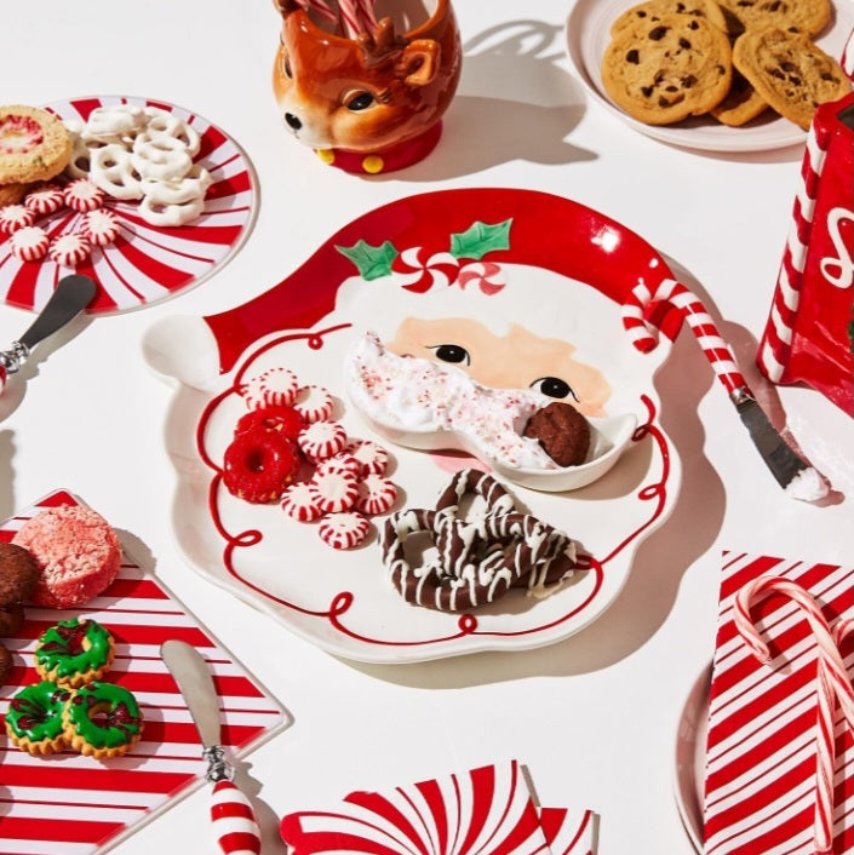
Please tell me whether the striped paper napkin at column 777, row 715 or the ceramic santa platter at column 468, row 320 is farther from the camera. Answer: ceramic santa platter
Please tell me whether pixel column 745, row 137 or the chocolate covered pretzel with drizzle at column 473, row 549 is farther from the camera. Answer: pixel column 745, row 137
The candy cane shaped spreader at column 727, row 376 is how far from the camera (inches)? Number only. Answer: 34.5
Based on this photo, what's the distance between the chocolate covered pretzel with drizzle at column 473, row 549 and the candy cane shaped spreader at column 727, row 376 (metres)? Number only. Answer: 0.168
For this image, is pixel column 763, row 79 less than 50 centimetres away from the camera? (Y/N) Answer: N
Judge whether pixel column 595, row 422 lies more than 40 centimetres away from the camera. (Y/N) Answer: Y
